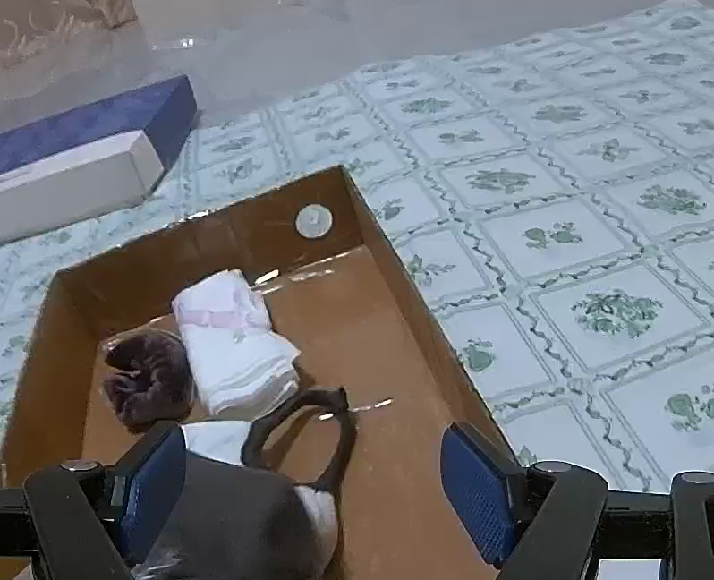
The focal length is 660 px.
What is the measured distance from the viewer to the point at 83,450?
0.36 metres

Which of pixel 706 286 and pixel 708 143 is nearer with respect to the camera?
pixel 706 286

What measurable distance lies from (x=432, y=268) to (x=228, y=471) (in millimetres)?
217

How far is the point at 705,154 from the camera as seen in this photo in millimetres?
481

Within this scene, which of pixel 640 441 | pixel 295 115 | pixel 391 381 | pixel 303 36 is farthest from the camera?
pixel 303 36

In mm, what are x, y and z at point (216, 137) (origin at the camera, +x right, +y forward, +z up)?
(-160, 739, 174)

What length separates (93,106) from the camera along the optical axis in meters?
0.81

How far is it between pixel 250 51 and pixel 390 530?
93.1cm

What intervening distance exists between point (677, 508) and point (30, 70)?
6.567ft

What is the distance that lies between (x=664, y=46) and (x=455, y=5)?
0.39m

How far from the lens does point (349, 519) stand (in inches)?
11.39

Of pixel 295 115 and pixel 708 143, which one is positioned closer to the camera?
pixel 708 143

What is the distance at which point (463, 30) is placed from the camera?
2.831 feet

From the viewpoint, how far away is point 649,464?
0.28 meters

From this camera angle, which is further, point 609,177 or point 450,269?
point 609,177

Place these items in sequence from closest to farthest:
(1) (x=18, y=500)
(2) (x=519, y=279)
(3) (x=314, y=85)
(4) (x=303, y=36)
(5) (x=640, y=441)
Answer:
(1) (x=18, y=500) → (5) (x=640, y=441) → (2) (x=519, y=279) → (3) (x=314, y=85) → (4) (x=303, y=36)

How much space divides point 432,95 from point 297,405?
436 millimetres

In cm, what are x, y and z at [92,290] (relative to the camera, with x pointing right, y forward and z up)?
(-18.1, 43.4, -0.1)

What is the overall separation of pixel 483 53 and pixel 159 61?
2.297ft

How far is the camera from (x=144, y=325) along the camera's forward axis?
1.491 feet

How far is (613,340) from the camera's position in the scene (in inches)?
13.62

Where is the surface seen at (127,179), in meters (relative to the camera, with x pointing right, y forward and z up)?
(-0.223, 0.622, 0.108)

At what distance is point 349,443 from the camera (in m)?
0.32
